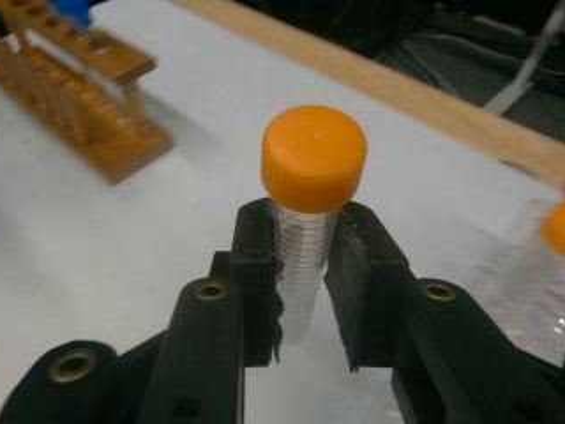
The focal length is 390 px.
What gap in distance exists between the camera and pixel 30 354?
0.218 m

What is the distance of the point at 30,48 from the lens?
1.295 feet

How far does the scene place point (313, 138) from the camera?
2.55 inches

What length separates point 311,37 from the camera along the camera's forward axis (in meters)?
0.521

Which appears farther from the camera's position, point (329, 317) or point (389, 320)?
point (329, 317)

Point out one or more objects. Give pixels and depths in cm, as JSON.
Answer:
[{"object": "wooden tube rack", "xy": [71, 94], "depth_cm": 28.1}, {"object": "white tabletop", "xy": [23, 265], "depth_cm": 25.6}, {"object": "orange-capped graduated tube", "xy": [311, 212], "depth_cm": 7.1}]

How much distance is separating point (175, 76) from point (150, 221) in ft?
0.658

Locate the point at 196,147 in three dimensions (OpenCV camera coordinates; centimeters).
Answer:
(-7.7, -5.8, 34.1)

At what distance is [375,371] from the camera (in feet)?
0.735

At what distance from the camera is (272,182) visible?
0.067 metres

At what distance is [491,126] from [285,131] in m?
0.415

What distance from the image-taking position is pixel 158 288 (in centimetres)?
25.0

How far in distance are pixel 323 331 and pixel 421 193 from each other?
14.7cm

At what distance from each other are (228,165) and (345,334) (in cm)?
25.8

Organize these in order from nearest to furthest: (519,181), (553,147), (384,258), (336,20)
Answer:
1. (384,258)
2. (519,181)
3. (553,147)
4. (336,20)

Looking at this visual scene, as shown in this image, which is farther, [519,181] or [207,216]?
[519,181]

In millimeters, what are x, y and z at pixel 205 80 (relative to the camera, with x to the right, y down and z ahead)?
(-83, -142, 409)

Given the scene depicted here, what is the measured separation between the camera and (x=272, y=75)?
421 millimetres
